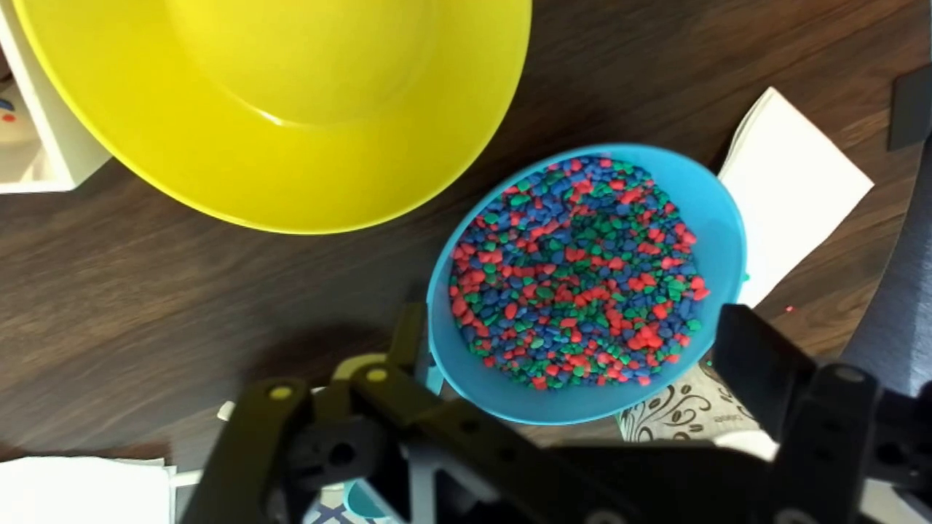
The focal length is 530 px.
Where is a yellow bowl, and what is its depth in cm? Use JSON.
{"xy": [307, 167], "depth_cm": 25.7}
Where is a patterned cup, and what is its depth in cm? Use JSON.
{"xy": [685, 407], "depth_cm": 31.1}
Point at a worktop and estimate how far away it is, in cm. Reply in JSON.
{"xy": [183, 320], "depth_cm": 32.2}
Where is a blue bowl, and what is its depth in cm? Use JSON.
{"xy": [719, 219], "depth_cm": 28.5}
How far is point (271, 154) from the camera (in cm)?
25.5
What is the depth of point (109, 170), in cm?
27.0
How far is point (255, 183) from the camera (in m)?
0.24
